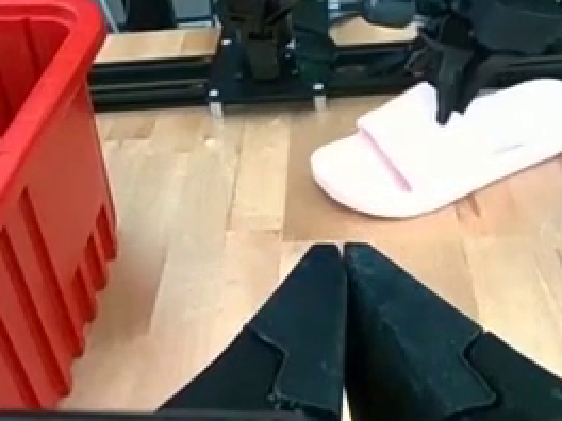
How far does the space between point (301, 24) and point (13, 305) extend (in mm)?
493

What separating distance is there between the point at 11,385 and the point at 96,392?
0.337 ft

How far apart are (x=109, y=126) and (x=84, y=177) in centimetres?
25.8

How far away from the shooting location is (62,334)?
0.462 metres

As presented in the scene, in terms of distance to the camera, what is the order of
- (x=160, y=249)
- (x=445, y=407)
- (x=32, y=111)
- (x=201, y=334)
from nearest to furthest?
(x=445, y=407), (x=32, y=111), (x=201, y=334), (x=160, y=249)

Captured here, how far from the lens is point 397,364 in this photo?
0.072 meters

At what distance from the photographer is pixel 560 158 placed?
610 mm

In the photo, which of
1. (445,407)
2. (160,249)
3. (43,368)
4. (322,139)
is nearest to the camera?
(445,407)

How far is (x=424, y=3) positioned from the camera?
0.505 m

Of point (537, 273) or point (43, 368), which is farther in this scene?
point (537, 273)

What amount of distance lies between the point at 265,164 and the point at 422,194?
157 mm

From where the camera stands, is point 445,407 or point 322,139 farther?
point 322,139

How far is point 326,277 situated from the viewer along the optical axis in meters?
0.092

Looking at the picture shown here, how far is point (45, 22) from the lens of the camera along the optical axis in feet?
1.549

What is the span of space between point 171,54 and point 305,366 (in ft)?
2.578

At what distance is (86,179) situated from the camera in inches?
18.97

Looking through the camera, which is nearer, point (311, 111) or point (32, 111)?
point (32, 111)

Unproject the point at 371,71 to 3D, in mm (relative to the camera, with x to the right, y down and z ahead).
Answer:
(94, -147, 716)

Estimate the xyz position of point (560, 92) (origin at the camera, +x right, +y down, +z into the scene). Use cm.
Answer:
(25.7, -10.9, 63.3)

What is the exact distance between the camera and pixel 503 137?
0.595 metres

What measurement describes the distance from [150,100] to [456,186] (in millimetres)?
351

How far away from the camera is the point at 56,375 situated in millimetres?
452

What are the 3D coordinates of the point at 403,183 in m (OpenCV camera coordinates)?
(0.100, -0.023, 0.571)
